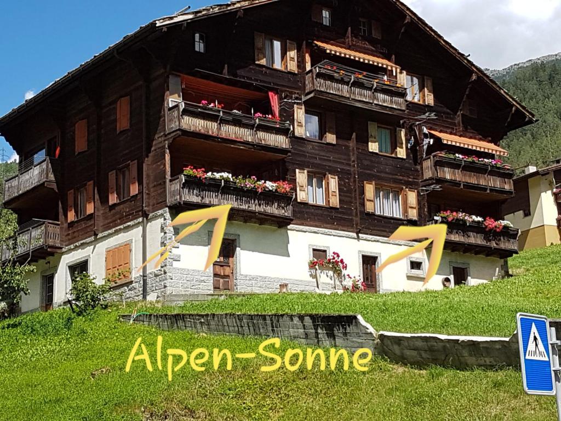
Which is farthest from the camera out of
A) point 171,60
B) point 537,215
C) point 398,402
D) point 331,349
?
point 537,215

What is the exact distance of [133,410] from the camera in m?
20.0

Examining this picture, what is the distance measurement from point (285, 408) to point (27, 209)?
28.9 metres

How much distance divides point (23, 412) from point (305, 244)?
773 inches

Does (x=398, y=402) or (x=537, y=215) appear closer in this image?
(x=398, y=402)

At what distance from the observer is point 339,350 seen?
22156 millimetres

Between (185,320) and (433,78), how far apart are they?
23.3 metres

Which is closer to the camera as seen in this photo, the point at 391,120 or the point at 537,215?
the point at 391,120

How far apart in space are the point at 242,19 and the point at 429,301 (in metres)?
15.9

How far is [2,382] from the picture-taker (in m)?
24.2

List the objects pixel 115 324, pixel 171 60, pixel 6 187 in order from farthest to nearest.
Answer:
pixel 6 187 → pixel 171 60 → pixel 115 324

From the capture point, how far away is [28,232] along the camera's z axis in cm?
4166

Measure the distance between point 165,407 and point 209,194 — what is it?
16262 millimetres

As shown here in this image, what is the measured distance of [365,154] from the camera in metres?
41.8

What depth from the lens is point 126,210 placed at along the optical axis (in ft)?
124

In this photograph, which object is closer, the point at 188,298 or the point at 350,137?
the point at 188,298

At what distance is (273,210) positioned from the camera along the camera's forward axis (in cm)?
3712

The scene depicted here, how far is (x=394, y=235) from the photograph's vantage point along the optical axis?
4178 cm

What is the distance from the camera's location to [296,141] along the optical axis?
39438mm

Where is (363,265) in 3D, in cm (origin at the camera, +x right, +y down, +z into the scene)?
(360, 237, 4050)

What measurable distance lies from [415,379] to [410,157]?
970 inches

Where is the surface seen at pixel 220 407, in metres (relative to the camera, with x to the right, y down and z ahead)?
(-1.27, 4.14, 19.67)

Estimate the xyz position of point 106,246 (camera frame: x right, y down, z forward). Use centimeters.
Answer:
(-722, 151, 3872)
